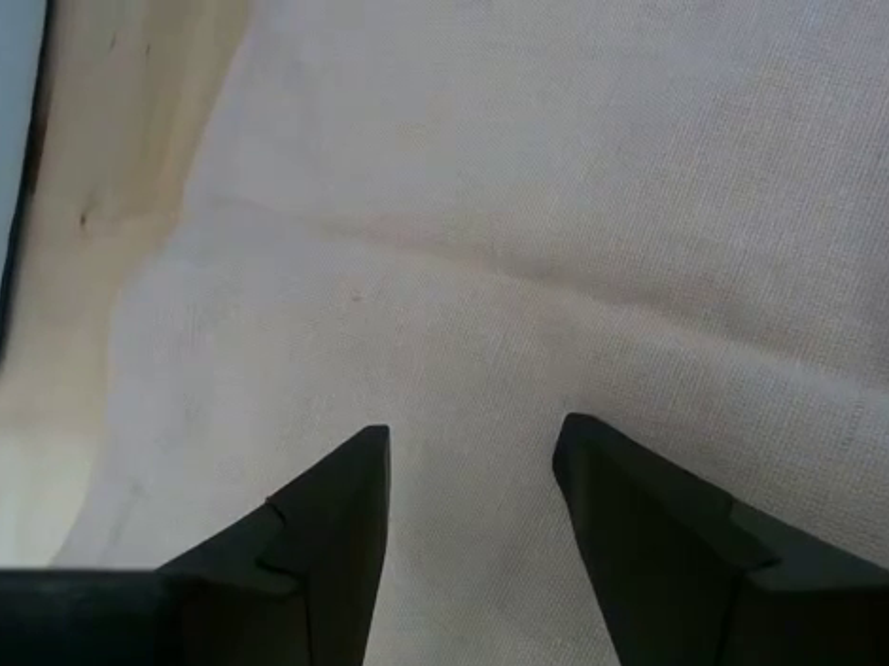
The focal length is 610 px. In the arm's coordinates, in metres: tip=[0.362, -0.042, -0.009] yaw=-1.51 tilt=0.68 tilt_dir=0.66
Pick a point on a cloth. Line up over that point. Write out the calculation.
Cloth: pixel (645, 214)
Going straight down, the gripper lands at: (498, 455)
Gap right in the image ≈ 0.030 m
Gap up in the image ≈ 0.040 m
Image right, in the arm's axes = (cos(yaw), sin(yaw)) = (cos(-1.51), sin(-1.51)) = (0.061, -0.998)
Image up, in the arm's axes = (-sin(yaw), cos(yaw)) = (0.998, 0.061)
Move = gap right * image right + gap up * image up = 0.030 * (0.061, -0.998) + 0.040 * (0.998, 0.061) = (0.042, -0.027) m
Goal = tip + move = (0.362, -0.042) + (0.042, -0.027) = (0.404, -0.069) m
Length of the move = sqrt(0.042^2 + (-0.027)^2) = 0.050 m
Lined up before the move (within 0.02 m)? 0.050 >= 0.02, so no
